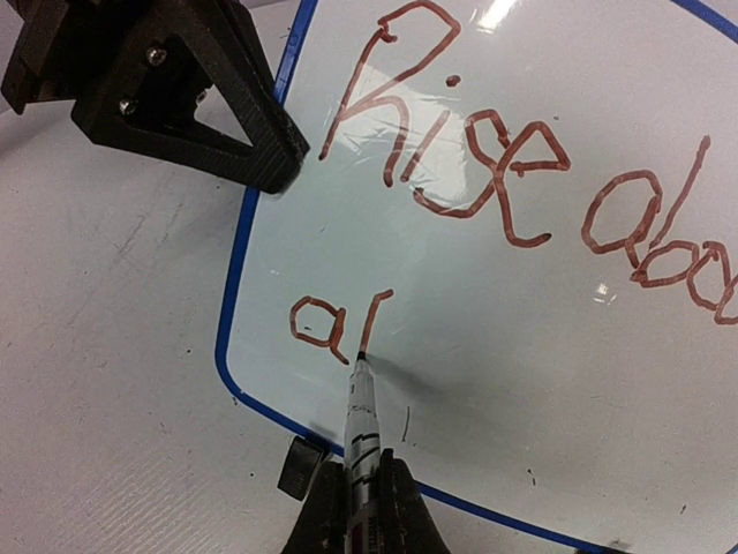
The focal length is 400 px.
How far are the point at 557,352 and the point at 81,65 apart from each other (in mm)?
189

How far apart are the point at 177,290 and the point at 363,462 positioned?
7.25 inches

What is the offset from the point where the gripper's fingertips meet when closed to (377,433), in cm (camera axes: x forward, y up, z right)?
(0.8, 0.9, 0.2)

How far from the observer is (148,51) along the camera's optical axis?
0.339ft

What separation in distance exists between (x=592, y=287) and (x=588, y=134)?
4.7cm

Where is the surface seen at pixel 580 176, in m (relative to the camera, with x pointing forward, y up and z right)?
(0.104, 0.030, 0.066)

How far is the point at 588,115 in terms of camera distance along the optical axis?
9.9 centimetres

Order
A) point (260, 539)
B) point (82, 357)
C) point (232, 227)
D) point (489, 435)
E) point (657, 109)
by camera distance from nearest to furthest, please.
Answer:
point (657, 109), point (489, 435), point (260, 539), point (82, 357), point (232, 227)

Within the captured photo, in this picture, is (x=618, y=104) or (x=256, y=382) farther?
(x=256, y=382)

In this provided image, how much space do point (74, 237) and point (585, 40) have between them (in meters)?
0.324

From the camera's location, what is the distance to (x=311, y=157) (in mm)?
128

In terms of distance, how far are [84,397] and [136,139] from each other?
0.503 ft

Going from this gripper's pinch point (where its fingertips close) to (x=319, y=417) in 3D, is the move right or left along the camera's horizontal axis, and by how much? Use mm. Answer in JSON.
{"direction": "left", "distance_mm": 19}

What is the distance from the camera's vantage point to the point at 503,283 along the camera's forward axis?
4.71 inches

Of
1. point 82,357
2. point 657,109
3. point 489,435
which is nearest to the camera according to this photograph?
point 657,109

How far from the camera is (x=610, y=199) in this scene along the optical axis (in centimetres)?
10.3

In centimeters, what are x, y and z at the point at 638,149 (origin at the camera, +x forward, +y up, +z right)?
(9.6, 3.9, 8.4)

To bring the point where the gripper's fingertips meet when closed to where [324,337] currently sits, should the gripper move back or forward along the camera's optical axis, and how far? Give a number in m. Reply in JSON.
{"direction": "forward", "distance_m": 0.051}

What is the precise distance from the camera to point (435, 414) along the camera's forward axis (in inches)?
5.49

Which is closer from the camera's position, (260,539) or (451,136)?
(451,136)

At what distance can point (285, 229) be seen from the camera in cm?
13.8

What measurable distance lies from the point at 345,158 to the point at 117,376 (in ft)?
0.580

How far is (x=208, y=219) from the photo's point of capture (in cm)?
26.4

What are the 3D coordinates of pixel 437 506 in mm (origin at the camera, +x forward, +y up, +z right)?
(167, -109, 37)

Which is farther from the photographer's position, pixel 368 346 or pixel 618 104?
pixel 368 346

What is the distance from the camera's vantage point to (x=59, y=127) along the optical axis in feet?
1.067

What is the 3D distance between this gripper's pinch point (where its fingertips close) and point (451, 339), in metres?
0.055
